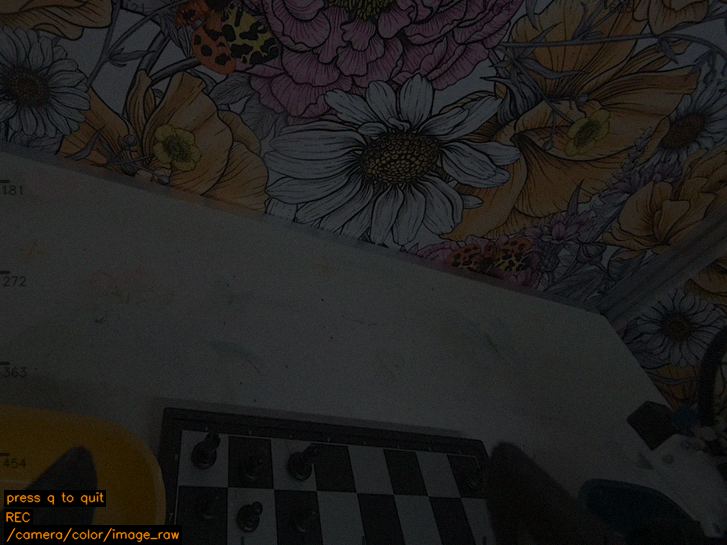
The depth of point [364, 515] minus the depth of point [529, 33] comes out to -14 cm.
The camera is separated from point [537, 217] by 72 cm.
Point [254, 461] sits 31 cm from the camera.
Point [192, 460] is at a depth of 31 cm.
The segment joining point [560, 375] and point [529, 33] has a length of 44 cm.
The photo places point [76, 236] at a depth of 39 cm.
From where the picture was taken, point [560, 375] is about 68 cm away.
